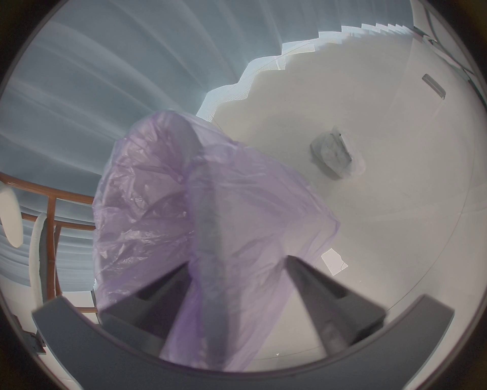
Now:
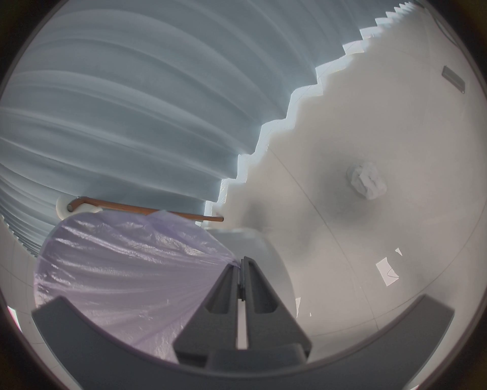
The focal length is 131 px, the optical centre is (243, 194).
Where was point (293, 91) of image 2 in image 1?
[252, 60]
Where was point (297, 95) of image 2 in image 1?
[256, 66]
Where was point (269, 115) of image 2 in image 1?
[219, 78]
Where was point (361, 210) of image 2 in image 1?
[332, 193]
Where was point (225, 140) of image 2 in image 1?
[157, 99]
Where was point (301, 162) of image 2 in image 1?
[250, 133]
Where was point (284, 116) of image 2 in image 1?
[236, 81]
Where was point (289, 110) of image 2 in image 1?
[243, 78]
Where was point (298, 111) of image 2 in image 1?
[254, 80]
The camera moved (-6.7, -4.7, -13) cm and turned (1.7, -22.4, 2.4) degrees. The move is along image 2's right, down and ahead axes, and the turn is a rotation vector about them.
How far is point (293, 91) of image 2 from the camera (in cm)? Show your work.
In image 1: (252, 60)
Lens distortion: too large to triangulate
Estimated depth ≈ 50.5 cm
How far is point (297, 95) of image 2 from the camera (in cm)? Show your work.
In image 1: (256, 66)
Lens distortion: too large to triangulate
Estimated depth ≈ 49.0 cm
